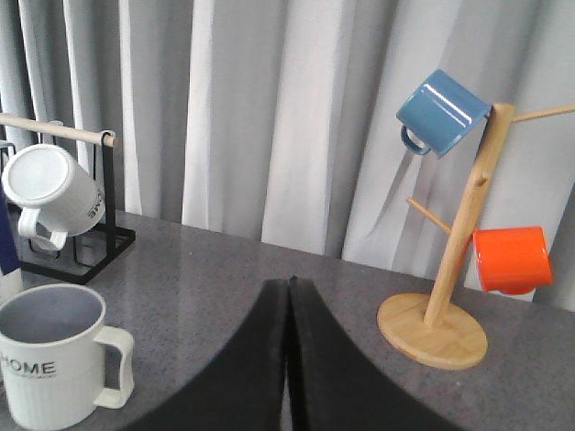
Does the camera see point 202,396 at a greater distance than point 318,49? no
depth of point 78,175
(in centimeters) The image puts point 78,175 at a depth of 51.5 centimetres.
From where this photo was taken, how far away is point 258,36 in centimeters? The camera is separated from point 258,36 by 62.0 centimetres.
